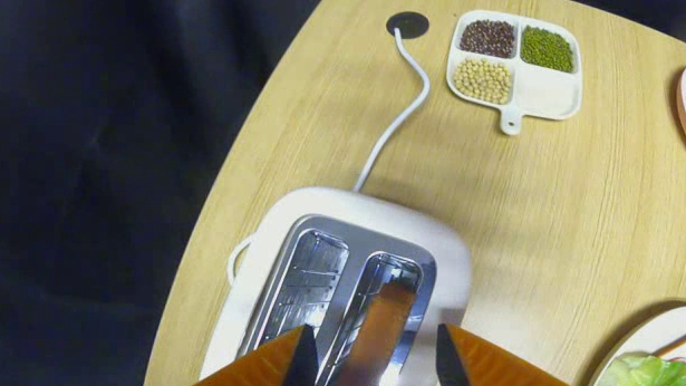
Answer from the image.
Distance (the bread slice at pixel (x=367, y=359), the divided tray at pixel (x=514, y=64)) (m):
0.375
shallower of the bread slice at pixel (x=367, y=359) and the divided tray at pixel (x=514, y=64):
bread slice
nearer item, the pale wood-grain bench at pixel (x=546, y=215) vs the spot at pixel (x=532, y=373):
spot at pixel (x=532, y=373)
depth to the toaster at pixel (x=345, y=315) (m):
0.183
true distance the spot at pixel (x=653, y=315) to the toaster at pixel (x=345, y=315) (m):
0.321
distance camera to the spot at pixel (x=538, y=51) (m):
0.357
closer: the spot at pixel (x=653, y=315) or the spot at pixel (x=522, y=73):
spot at pixel (x=653, y=315)
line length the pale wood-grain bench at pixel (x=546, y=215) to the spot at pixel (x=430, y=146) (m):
0.144
